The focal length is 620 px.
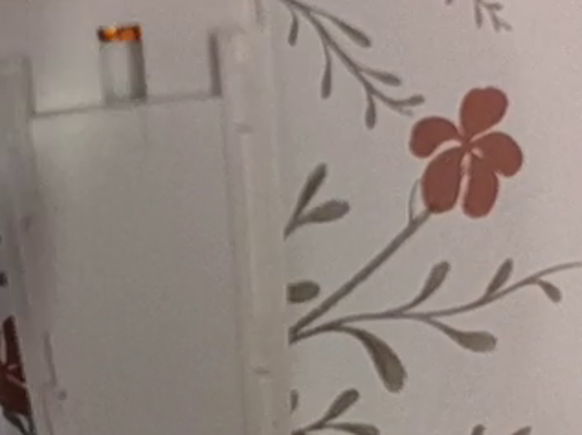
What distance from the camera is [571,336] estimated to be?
9.6 cm

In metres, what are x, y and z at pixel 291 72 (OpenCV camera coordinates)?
(0.000, -0.019, 0.082)

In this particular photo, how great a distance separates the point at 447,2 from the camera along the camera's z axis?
0.273 feet

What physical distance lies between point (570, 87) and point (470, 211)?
2.5cm

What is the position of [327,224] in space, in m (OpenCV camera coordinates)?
(0.005, 0.001, 0.086)

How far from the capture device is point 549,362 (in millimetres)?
96

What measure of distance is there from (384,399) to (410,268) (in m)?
0.021

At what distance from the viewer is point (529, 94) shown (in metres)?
0.087

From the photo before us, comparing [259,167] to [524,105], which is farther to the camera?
[524,105]

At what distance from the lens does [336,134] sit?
0.276 ft

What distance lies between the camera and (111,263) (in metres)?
0.059

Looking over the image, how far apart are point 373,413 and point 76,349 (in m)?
0.051

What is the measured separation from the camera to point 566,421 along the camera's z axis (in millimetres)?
99

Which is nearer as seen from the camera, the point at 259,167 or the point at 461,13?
the point at 259,167

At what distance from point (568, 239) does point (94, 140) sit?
0.237 feet

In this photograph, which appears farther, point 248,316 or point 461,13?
point 461,13

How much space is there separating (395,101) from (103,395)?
0.176 ft

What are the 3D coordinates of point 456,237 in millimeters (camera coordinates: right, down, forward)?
(24, 3, 89)

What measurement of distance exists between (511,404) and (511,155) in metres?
0.040

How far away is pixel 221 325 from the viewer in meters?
0.062

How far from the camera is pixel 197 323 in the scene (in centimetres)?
6.2
